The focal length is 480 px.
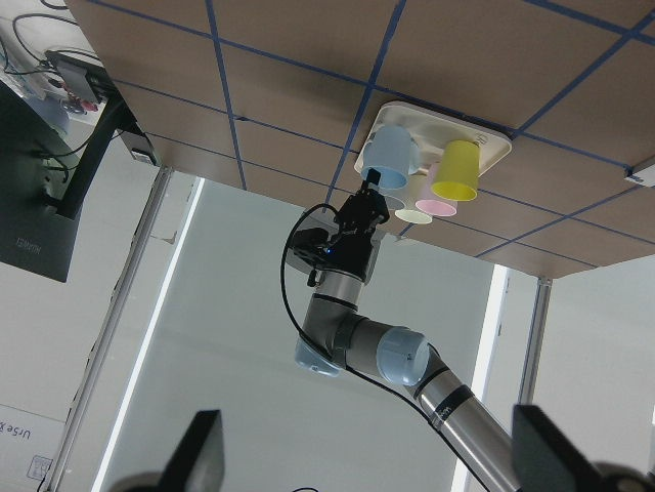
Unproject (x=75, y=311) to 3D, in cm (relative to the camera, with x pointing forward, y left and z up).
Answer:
(233.4, 124.9, -31.9)

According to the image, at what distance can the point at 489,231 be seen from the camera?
1187 mm

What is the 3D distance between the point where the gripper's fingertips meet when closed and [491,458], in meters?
0.564

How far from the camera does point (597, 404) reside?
2521 mm

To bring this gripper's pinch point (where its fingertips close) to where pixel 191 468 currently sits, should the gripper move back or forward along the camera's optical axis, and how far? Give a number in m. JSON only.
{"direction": "back", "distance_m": 0.046}

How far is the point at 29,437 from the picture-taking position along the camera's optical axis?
7.238 feet

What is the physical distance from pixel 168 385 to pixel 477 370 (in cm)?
154.4

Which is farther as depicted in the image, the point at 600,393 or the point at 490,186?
the point at 600,393

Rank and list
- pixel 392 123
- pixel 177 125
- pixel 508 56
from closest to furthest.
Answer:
pixel 508 56 → pixel 392 123 → pixel 177 125

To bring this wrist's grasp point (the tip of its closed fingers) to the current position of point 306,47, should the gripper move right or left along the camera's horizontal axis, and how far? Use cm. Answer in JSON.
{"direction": "left", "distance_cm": 4.4}

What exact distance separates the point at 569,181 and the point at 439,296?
1.714 m

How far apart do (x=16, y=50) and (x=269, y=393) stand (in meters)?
1.765

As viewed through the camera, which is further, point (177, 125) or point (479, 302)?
point (479, 302)

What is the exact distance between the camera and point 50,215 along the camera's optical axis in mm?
1110

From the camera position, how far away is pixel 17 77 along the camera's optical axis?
1.188 m

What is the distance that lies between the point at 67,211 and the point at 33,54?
362 millimetres

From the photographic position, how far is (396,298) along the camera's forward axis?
248.1 cm

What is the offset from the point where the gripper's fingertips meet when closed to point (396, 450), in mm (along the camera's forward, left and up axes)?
(2151, -313, -934)

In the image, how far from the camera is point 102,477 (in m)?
2.231

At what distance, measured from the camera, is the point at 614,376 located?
2.557 m

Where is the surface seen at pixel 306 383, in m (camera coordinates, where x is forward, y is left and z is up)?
(2.348, 0.114, -0.679)

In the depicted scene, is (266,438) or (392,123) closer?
(392,123)

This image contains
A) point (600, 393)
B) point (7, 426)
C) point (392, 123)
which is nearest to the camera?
point (392, 123)

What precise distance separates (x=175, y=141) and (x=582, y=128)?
885 millimetres

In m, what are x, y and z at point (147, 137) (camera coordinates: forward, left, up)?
(1.187, 0.453, 0.270)

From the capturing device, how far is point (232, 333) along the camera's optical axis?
2385 mm

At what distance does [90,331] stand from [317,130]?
1.931 metres
